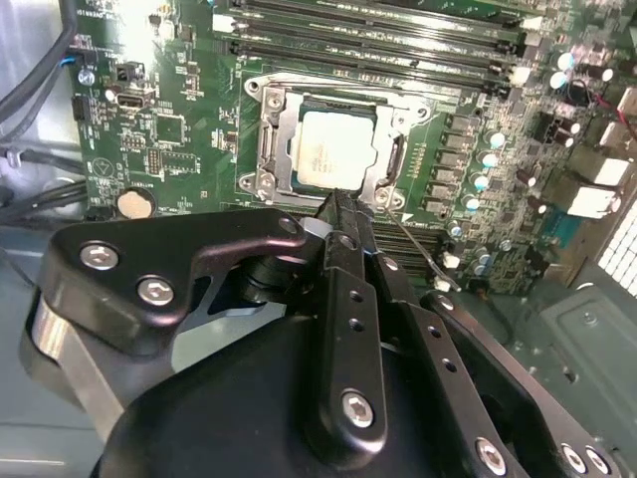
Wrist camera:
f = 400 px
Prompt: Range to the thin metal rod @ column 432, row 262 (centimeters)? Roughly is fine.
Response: 25

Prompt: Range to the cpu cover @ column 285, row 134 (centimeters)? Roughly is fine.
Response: 22

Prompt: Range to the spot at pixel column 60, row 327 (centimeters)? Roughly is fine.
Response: 7

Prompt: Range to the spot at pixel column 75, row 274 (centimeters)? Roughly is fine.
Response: 6

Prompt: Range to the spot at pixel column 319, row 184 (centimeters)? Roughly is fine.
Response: 23

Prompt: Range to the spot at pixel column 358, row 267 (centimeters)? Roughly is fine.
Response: 11

